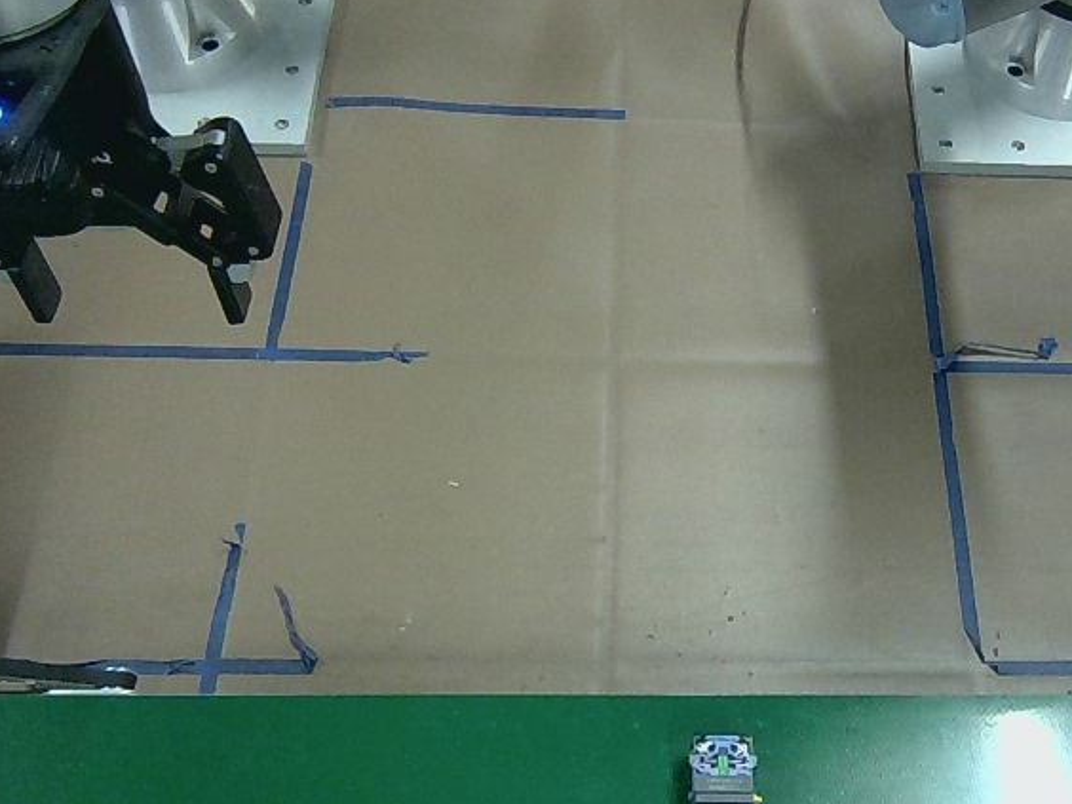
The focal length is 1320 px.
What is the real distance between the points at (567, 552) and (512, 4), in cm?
53.0
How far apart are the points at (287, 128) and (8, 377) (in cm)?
28.4
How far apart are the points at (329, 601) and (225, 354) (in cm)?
21.6
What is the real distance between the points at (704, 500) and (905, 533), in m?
0.141
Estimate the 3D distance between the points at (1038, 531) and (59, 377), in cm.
70.0
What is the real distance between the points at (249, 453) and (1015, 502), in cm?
53.7
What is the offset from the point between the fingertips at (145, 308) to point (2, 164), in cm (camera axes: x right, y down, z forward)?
2.5, -2.9, -17.5
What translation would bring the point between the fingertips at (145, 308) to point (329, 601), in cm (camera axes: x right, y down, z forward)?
2.2, 16.4, 23.1
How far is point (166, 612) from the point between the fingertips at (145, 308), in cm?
29.0
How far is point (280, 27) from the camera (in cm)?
110.3
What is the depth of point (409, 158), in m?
1.055
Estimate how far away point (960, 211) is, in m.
1.057
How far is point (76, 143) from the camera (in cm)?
51.9
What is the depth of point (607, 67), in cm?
111.8
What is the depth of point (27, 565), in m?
0.871
